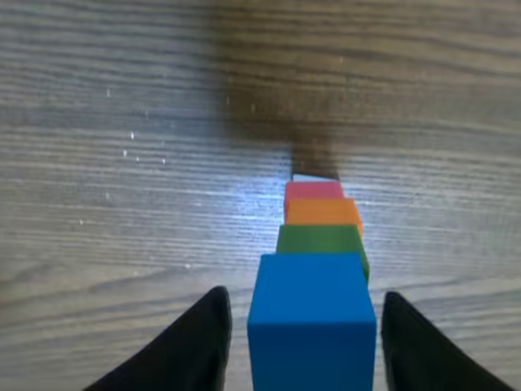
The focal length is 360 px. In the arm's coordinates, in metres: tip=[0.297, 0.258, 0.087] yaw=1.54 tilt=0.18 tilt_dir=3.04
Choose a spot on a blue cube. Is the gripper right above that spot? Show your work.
Blue cube: pixel (313, 325)
Going straight down, the gripper lands at: (304, 194)
Error right in the image ≈ 0.002 m
Error up in the image ≈ 0.012 m (measured in the arm's xy plane; from this camera angle, the point appears below the landing spot)
Image right, in the arm's axes = (cos(yaw), sin(yaw)) = (cos(1.54), sin(1.54)) = (0.031, 1.000)
Image up, in the arm's axes = (-sin(yaw), cos(yaw)) = (-1.000, 0.031)
Move = error right * image right + error up * image up = 0.002 * (0.031, 1.000) + 0.012 * (-1.000, 0.031) = (-0.012, 0.002) m
New position = tip + move = (0.297, 0.258) + (-0.012, 0.002) = (0.285, 0.260) m
Distance to move = sqrt((-0.012)^2 + 0.002^2) = 0.012 m
Lined up (within 0.02 m)? 0.012 < 0.02, so yes
